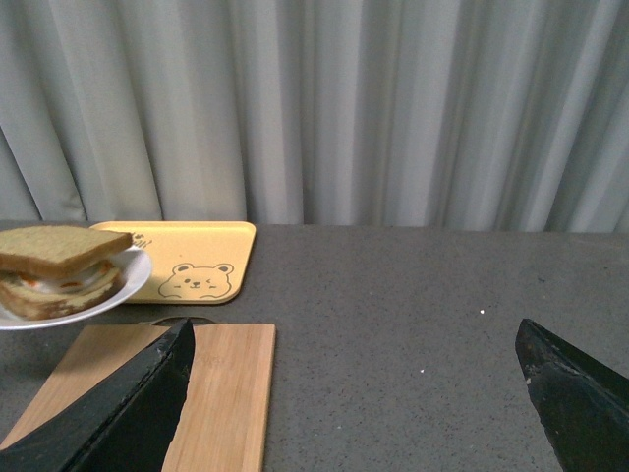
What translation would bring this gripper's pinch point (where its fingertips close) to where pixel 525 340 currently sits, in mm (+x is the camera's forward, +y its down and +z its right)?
(-3, 2, 45)

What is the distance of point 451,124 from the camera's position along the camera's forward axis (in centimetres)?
67.1

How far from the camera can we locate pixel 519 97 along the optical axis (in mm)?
623

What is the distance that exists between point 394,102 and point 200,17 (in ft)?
1.100

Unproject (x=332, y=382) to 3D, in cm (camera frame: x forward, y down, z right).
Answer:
(43.0, 15.5, 1.9)

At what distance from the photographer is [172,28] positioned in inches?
22.63

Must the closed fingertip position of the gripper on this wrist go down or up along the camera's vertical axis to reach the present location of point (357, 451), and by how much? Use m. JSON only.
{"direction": "down", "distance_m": 0.173}

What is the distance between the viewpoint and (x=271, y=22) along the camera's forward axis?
0.583 metres

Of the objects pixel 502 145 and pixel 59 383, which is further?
pixel 502 145

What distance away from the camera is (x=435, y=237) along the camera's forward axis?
2.326 ft

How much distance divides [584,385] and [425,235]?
2.156ft

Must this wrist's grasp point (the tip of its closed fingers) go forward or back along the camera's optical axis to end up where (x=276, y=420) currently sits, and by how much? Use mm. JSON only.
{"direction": "forward", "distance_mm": 290}

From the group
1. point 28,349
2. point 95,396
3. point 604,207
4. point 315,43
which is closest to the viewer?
point 95,396

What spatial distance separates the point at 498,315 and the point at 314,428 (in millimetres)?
297

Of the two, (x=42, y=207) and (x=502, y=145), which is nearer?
(x=502, y=145)

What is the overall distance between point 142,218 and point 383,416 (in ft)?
1.917

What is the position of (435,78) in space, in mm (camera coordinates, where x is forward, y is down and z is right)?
(622, -260, 193)

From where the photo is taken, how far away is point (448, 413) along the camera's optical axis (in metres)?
0.395

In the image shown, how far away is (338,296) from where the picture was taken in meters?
0.561

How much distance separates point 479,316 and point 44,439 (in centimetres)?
53.5

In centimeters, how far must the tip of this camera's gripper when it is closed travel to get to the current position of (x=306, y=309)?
44.2

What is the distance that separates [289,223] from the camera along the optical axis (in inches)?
30.05

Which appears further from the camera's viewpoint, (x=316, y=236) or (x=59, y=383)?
(x=316, y=236)

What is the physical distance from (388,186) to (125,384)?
71.6cm

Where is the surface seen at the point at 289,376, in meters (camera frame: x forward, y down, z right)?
(0.437, 0.151, -0.029)

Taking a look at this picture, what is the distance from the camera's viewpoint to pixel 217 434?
0.361 meters

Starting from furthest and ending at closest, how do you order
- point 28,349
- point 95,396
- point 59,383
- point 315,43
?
point 315,43 > point 28,349 > point 59,383 > point 95,396
